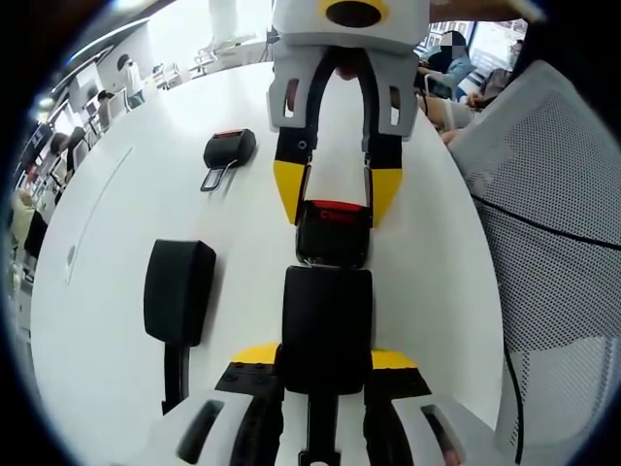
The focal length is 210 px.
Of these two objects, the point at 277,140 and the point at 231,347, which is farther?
the point at 277,140

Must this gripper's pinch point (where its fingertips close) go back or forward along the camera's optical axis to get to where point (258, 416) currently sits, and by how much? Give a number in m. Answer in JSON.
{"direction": "back", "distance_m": 0.069}

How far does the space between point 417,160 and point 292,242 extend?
0.17 m

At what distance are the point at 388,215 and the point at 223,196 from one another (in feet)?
0.49

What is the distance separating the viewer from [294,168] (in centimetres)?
12.8

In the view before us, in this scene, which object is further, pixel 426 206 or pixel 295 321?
pixel 426 206

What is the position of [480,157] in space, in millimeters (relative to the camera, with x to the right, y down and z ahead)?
(199, -113, 178)

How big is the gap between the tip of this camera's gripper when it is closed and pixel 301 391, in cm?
3.4

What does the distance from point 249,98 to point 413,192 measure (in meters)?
0.31

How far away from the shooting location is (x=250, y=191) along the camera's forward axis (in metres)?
0.17

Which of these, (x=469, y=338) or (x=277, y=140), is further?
(x=277, y=140)

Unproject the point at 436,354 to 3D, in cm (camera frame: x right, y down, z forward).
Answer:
(8.5, 7.8, 11.9)

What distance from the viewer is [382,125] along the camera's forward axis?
0.362 feet

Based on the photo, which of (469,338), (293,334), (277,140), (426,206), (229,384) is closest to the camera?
(229,384)

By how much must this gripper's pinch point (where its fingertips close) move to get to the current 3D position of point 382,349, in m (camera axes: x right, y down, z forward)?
(0.039, 0.009, 0.006)

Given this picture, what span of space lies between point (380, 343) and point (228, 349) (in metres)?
0.10

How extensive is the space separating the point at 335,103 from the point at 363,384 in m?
0.34

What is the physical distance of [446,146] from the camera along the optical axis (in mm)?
234

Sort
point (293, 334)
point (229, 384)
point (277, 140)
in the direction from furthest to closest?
point (277, 140) > point (293, 334) > point (229, 384)

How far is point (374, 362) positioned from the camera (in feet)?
0.27

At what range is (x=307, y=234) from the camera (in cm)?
13.7

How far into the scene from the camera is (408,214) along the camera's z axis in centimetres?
16.9

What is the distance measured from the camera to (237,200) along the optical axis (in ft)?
0.55

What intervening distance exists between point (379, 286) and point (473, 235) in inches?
4.68

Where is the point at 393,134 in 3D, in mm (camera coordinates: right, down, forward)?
(48, -75, 113)

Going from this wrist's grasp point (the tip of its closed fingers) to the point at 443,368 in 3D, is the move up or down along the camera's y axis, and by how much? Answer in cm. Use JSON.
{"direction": "down", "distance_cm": 3.1}

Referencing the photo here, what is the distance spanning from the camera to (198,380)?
0.10m
